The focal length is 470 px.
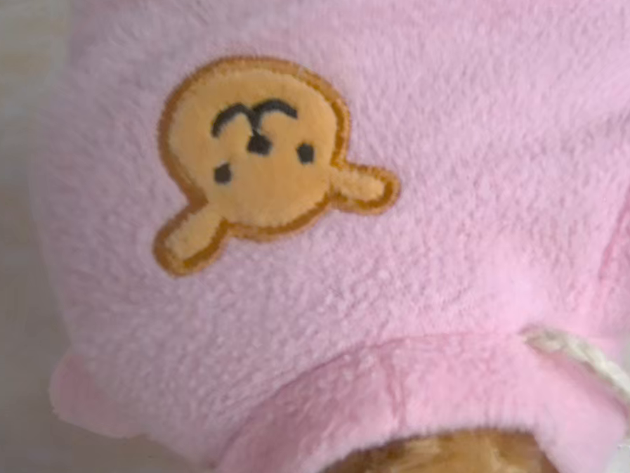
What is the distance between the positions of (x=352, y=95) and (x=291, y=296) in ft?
0.118

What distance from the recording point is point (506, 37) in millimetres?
90

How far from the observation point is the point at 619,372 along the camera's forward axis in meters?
0.080

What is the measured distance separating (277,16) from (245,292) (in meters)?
0.048

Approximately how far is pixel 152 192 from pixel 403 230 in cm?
4.5

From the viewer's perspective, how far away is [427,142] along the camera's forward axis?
8.6 centimetres

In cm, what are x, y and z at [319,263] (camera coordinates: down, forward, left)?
(0.4, 8.5, -0.2)

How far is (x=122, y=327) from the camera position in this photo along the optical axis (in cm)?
9.5

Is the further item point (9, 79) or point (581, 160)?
point (9, 79)

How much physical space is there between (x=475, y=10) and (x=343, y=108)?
0.033 meters

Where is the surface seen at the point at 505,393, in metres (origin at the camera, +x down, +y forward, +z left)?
(0.025, 0.072, -0.032)

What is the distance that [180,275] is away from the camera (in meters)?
0.092

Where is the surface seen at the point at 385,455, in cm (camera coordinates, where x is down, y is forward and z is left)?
(3.2, 7.1, -1.1)

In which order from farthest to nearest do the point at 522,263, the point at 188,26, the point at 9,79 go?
the point at 9,79
the point at 188,26
the point at 522,263

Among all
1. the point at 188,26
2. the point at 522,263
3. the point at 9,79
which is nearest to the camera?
the point at 522,263

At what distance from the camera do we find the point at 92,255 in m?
0.097

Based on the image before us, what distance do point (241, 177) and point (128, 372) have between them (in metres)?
0.039

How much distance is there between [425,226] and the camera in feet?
0.271

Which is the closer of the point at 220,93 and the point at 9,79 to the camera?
the point at 220,93

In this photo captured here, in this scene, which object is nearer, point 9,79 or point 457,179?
point 457,179

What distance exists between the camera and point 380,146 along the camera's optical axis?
0.088 m

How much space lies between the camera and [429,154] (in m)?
0.086

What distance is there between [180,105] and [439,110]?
0.046 metres
